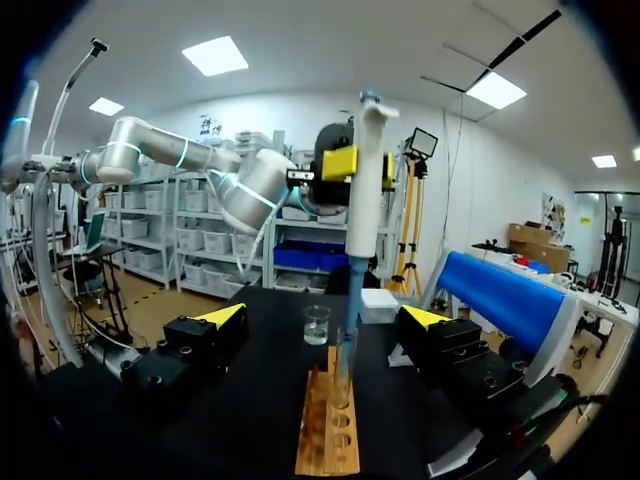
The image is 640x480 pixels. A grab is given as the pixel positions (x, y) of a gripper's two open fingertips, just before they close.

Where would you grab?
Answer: [[300, 320], [334, 323]]

